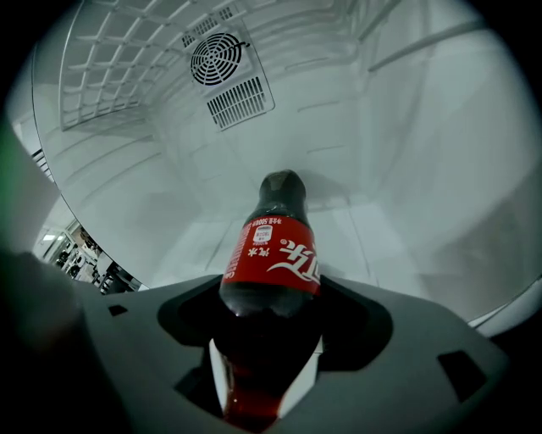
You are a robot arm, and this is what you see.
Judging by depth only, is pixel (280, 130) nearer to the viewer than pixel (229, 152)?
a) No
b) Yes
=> b
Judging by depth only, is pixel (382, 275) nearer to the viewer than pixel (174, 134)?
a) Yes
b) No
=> a
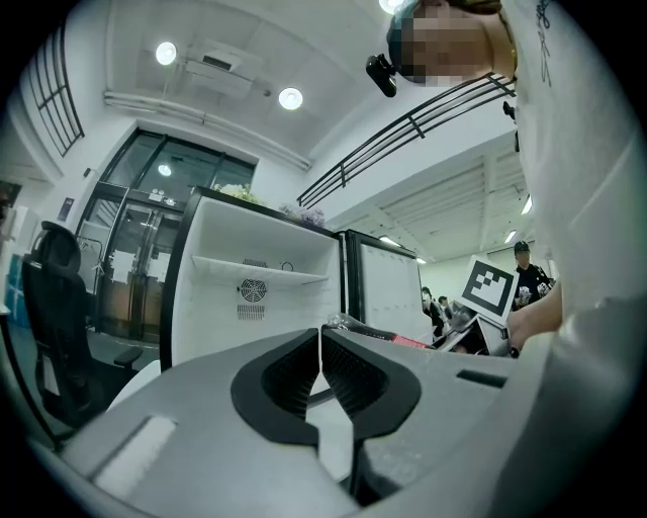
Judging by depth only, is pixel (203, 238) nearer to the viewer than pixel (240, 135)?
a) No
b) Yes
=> b
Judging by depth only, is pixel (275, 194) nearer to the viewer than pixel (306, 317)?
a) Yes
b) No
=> b
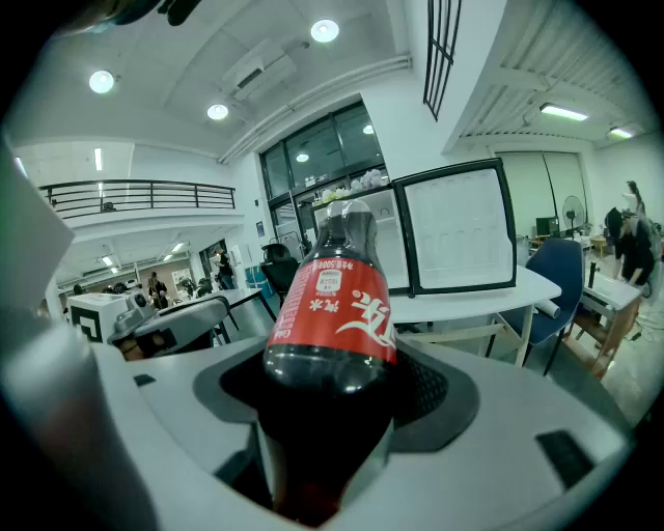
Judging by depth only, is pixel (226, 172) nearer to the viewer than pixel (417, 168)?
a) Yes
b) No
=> b
